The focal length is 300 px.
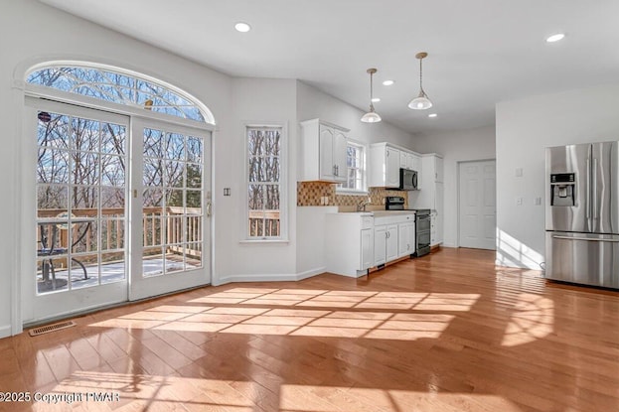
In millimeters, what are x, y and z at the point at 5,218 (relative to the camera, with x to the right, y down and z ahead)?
(-2496, 106, 2500)

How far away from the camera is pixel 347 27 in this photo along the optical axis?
10.1 feet

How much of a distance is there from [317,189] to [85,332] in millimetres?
3285

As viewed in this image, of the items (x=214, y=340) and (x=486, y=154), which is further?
(x=486, y=154)

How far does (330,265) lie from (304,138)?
79.7 inches

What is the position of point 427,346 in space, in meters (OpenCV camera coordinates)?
(0.92, 1.10, 2.36)

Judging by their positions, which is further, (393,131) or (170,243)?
(393,131)

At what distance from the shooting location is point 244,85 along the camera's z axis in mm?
4287

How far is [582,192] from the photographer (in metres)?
3.98

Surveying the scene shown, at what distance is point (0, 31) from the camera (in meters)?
2.47

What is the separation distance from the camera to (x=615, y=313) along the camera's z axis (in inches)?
120

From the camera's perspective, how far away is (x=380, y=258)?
4996mm

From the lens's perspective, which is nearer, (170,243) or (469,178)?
(170,243)

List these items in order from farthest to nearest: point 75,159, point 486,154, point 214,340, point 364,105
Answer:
point 486,154 → point 364,105 → point 75,159 → point 214,340

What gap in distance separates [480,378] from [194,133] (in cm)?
383

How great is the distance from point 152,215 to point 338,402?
2875 millimetres

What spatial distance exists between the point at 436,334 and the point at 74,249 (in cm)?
347

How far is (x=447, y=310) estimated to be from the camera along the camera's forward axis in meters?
3.15

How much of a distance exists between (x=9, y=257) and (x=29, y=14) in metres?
2.08

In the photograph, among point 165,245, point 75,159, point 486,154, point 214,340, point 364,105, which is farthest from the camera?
point 486,154

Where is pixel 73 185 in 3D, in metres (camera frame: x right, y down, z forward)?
(-2.29, -0.20, 2.95)

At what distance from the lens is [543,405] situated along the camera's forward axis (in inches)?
65.7

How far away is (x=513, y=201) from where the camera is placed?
5.25 m
